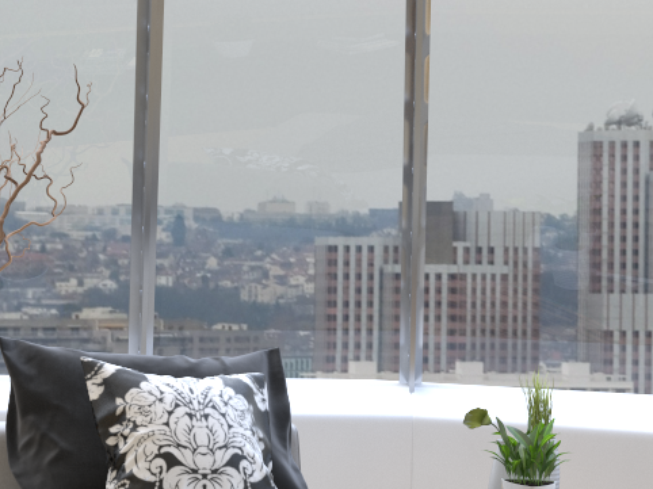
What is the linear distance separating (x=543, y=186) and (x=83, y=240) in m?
2.07

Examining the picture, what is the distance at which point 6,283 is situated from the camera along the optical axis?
542 cm

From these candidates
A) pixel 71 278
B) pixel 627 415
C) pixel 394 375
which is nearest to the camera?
pixel 627 415

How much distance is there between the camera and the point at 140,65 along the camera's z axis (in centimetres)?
525

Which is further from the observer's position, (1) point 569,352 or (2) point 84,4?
(1) point 569,352

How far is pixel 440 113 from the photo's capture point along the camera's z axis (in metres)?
5.49

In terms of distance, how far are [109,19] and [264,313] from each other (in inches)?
60.6

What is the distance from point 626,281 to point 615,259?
0.11 metres

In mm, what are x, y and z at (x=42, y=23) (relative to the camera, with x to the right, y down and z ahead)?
(-1235, -965, 5158)

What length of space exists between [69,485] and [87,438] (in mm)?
163

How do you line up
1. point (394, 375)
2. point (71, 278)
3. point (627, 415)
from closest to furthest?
1. point (627, 415)
2. point (71, 278)
3. point (394, 375)

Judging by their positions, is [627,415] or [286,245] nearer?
[627,415]

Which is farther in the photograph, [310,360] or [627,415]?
[310,360]

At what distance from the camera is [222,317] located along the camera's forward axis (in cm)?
564

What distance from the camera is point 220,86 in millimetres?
5355

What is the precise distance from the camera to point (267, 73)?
5378 millimetres

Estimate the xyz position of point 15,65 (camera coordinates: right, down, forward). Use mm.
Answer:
(-1364, -789, 5184)

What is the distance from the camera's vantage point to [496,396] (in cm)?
544

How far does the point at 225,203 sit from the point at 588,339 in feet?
5.67

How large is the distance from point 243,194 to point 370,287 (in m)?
0.76

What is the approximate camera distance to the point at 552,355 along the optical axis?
18.3ft

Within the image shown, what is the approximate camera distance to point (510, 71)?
17.5 feet

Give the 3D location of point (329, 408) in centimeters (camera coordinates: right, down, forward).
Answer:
(1, 72, 532)
